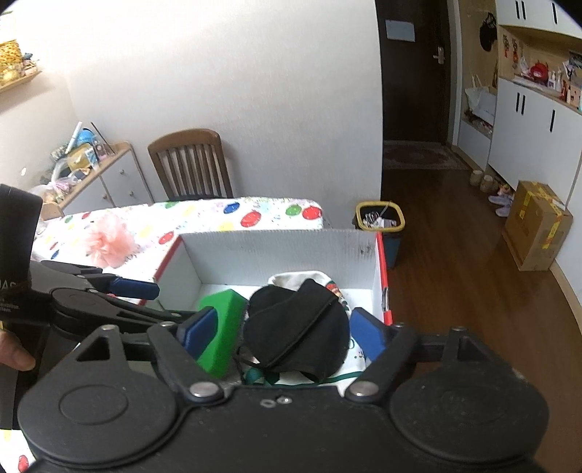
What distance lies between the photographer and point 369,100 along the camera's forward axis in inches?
38.47

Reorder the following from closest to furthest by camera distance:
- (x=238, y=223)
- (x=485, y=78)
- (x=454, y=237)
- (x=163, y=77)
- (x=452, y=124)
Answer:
1. (x=238, y=223)
2. (x=163, y=77)
3. (x=454, y=237)
4. (x=485, y=78)
5. (x=452, y=124)

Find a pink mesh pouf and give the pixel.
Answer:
(109, 240)

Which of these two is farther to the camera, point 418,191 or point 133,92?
point 418,191

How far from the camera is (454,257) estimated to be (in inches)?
50.44

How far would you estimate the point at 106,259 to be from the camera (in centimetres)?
47.1

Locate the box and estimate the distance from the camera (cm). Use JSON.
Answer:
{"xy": [276, 251], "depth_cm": 34.6}

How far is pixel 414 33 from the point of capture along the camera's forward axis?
168.8 cm

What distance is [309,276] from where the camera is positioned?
35.0 centimetres

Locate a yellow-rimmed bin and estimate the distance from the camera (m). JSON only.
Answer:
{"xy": [380, 218], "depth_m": 1.238}

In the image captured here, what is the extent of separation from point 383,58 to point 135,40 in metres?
2.082

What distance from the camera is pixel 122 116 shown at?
108.2 cm

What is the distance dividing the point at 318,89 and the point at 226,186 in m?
0.597

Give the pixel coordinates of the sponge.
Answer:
(222,328)

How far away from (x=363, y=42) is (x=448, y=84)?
1.875 m

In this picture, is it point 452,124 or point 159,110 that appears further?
point 452,124

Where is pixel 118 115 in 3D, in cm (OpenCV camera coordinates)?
(-85.9, -68.2, 107.6)

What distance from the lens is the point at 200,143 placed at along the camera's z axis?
1.114m

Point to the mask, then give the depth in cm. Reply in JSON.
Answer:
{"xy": [298, 328], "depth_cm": 27.7}

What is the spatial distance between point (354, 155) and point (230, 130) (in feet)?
1.886

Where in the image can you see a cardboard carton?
(538, 226)

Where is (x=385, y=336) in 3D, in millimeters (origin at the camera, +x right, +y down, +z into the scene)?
(41, 36, 104)

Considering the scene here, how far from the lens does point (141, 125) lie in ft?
3.663
